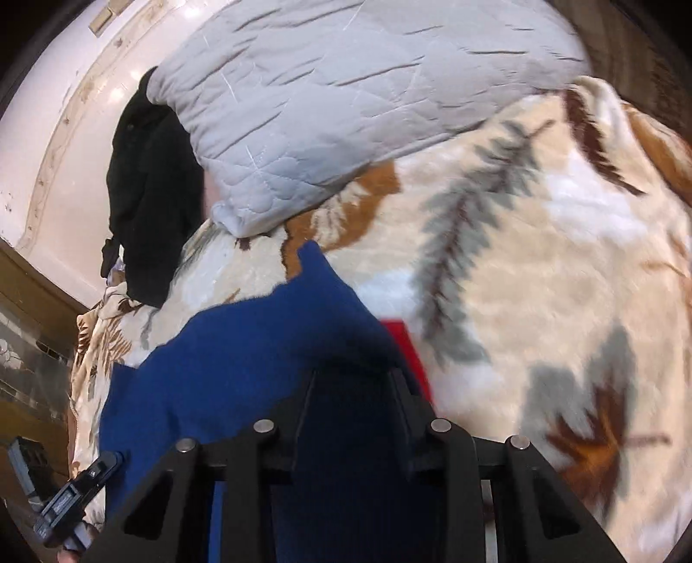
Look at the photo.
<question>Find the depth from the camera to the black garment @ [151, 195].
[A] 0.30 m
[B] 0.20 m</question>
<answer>[A] 0.30 m</answer>
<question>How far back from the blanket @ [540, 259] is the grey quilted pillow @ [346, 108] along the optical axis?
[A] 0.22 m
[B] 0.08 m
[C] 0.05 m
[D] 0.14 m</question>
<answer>[C] 0.05 m</answer>
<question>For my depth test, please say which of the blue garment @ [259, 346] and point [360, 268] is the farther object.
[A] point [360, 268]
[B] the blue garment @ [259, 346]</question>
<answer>[A] point [360, 268]</answer>
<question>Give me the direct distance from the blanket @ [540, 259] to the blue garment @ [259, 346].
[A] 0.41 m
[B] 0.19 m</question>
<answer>[B] 0.19 m</answer>
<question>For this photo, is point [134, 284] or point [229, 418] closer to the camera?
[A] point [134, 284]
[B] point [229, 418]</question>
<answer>[B] point [229, 418]</answer>
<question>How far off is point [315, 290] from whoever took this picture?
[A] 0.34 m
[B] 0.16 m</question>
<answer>[B] 0.16 m</answer>
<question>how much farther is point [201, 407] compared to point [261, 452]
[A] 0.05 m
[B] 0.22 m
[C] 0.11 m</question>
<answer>[C] 0.11 m</answer>
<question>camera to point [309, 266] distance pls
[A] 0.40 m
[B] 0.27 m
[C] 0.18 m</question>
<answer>[C] 0.18 m</answer>
